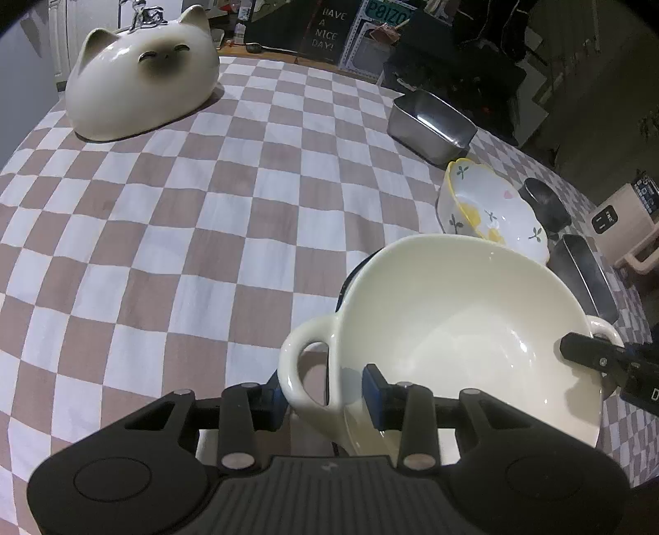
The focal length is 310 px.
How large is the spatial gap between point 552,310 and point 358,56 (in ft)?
6.29

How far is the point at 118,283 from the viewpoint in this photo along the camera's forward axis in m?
0.17

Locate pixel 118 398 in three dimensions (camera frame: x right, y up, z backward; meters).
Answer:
(-0.118, -0.056, -0.137)

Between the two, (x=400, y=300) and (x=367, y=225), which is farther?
(x=367, y=225)

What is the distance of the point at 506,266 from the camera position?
18.2cm

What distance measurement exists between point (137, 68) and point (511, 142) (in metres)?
2.01

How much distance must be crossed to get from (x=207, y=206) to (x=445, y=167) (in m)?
0.29

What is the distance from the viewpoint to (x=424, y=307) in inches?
7.59

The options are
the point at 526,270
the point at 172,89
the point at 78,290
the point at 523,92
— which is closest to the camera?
the point at 78,290

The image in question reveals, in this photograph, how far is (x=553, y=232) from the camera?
34.6cm

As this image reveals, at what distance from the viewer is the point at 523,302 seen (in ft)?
0.60

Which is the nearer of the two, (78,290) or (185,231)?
(78,290)

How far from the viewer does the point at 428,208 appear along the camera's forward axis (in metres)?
0.29

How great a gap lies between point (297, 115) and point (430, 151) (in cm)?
16.0

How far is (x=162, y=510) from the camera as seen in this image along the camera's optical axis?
0.129 ft

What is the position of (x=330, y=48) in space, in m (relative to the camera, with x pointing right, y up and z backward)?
(0.011, 1.517, -1.393)

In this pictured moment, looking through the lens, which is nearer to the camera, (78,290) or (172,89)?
(78,290)

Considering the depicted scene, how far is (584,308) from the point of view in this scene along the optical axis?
0.28 m

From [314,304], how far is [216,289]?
0.213 ft

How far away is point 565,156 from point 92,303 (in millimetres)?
3241

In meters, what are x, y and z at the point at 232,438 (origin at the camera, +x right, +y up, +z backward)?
(-0.024, -0.034, -0.068)

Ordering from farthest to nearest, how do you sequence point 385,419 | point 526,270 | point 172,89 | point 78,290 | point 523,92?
1. point 523,92
2. point 172,89
3. point 526,270
4. point 78,290
5. point 385,419

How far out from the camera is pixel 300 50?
140.7cm
